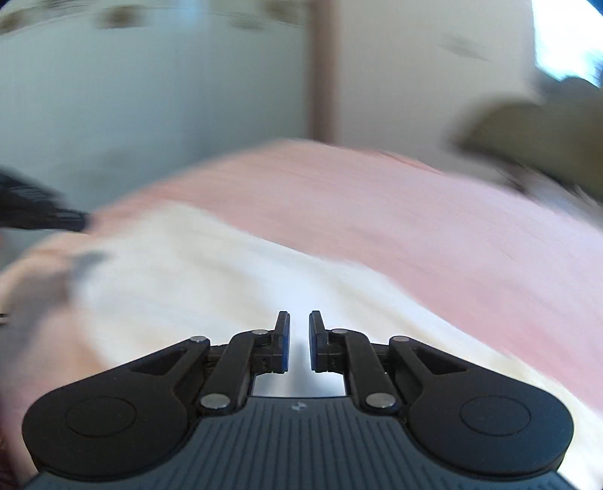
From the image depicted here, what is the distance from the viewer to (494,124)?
101.7 centimetres

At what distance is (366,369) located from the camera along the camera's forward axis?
7.2cm

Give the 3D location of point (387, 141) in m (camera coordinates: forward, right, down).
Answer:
(1.463, 0.479, -0.667)

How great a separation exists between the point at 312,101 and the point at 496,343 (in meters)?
1.649

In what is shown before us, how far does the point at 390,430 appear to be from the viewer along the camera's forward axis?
0.048m

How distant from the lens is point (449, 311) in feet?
0.804

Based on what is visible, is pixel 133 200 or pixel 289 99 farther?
pixel 289 99

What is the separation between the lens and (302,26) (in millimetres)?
1185

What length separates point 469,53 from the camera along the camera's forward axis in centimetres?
93.0

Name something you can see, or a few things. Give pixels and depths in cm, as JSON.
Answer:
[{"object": "pants", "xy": [196, 271], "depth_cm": 27.4}]

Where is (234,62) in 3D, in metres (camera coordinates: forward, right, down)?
(0.966, -0.296, -0.837)

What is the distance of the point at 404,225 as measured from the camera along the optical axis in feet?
1.203

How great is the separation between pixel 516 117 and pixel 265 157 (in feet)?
4.024

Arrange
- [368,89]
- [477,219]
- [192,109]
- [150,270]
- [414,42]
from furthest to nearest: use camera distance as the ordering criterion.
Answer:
1. [368,89]
2. [414,42]
3. [192,109]
4. [477,219]
5. [150,270]

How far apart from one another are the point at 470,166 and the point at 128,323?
1.526 m

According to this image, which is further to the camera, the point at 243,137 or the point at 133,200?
the point at 243,137

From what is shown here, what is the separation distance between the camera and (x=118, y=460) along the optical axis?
0.109 ft

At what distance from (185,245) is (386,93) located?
1.475 meters
